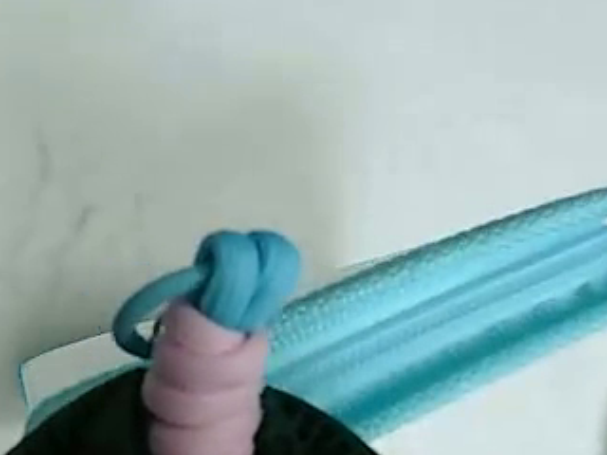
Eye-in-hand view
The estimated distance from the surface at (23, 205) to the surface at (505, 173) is 7.2 in.
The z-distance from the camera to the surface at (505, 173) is 13.4 in.
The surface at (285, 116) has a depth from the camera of 13.3 in.
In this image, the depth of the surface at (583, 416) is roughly 12.3 in.
